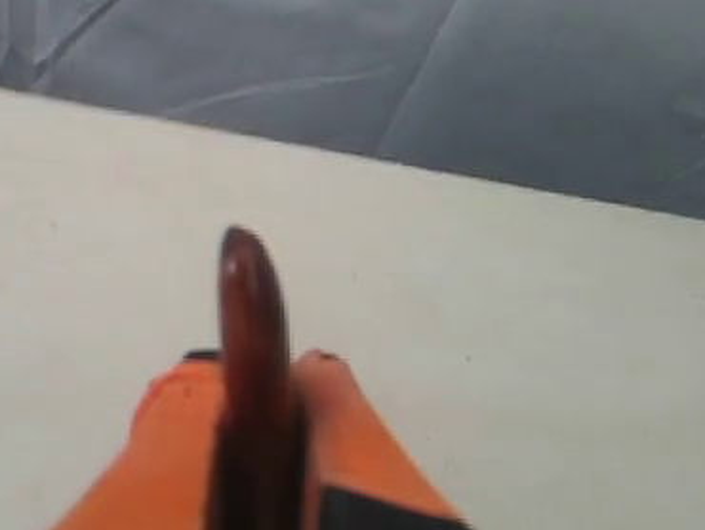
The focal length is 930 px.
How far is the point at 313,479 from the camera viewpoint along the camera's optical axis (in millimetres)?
87

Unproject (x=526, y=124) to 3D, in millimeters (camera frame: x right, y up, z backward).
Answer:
(124, 100, -679)

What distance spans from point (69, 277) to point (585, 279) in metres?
0.282

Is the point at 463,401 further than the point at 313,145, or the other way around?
the point at 313,145

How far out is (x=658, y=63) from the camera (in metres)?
0.662

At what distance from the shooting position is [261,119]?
0.634 meters

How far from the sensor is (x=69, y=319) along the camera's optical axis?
35.5 cm

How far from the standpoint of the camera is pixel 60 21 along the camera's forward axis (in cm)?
55.0

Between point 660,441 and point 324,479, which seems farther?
point 660,441

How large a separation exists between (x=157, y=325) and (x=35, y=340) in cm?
5.0

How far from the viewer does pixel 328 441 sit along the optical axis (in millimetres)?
94

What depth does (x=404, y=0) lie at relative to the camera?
1.921ft

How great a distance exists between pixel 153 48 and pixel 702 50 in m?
0.373

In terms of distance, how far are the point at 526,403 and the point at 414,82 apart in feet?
0.897

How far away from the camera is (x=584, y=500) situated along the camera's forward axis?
40.7 cm

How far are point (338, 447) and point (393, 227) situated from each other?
393 mm

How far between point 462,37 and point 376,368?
0.947 feet

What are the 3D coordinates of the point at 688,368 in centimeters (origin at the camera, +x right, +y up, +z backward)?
(16.7, -5.0, -50.2)

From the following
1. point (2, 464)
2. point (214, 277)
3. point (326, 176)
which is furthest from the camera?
point (326, 176)

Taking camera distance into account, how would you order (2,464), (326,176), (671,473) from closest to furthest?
(2,464)
(671,473)
(326,176)

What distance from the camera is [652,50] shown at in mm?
652

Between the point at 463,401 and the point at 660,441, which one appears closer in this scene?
the point at 463,401

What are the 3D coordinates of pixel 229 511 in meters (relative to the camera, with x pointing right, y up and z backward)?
(-0.011, -0.021, -0.082)
